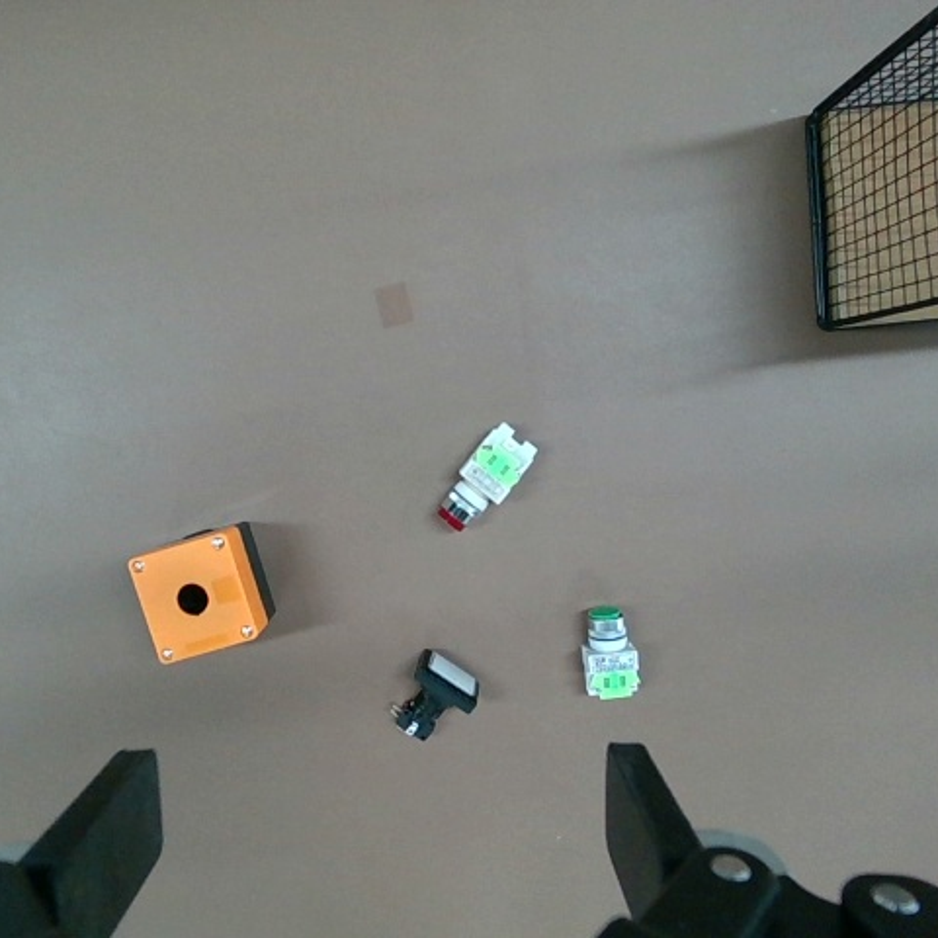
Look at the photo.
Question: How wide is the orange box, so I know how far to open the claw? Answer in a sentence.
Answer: Measured across, the orange box comes to 3.4 inches.

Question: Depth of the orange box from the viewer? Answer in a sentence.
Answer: The orange box sits 20.6 inches from the camera.

